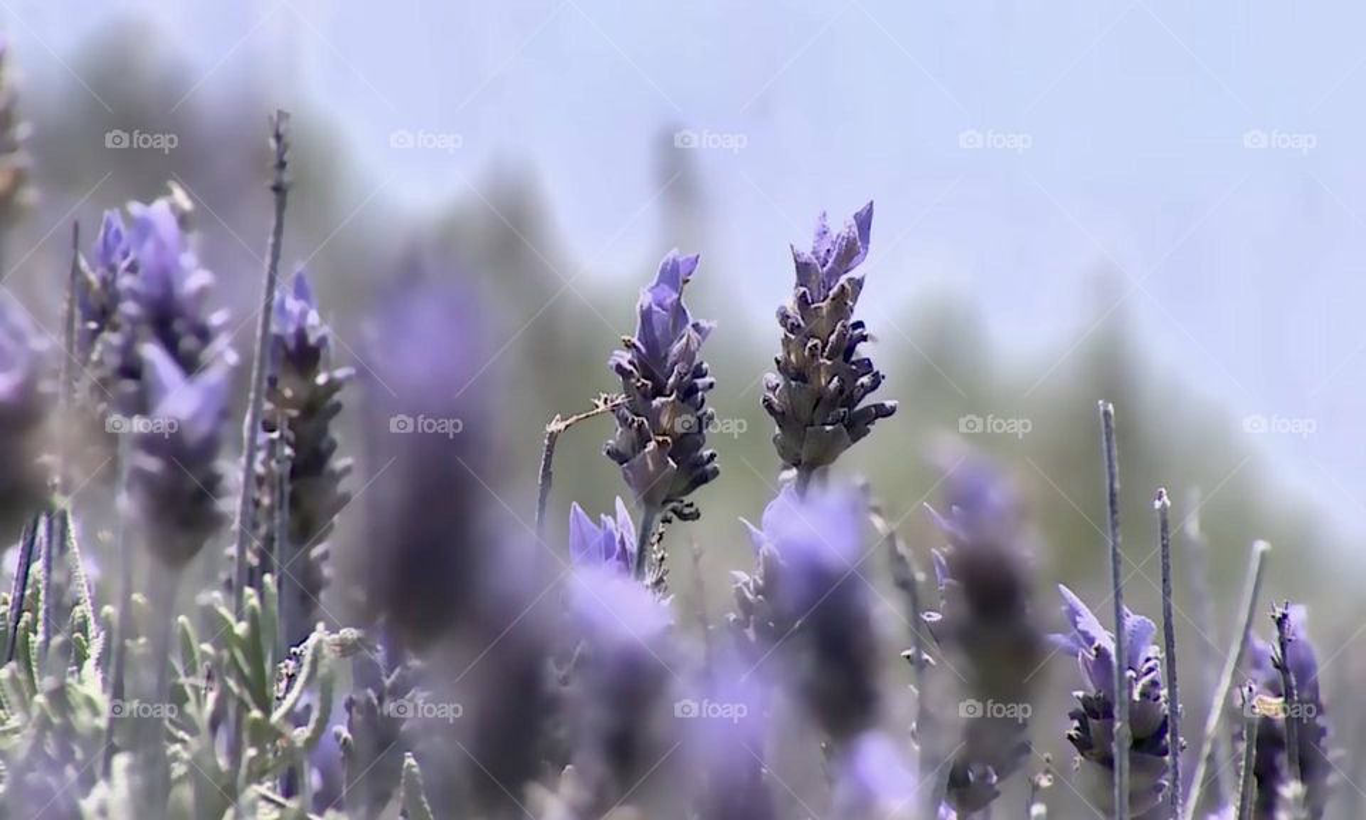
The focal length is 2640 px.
### Actual length of the dark purple floret seen at (x=308, y=453), please. No need to be exact.
~5 cm

### Check the length of the purple flower cluster seen at (x=824, y=353). No need to be exact.
~4 cm

### The tall flower stalk seen at (x=663, y=402) is how far from the camera? No need to be exact.
~39 cm

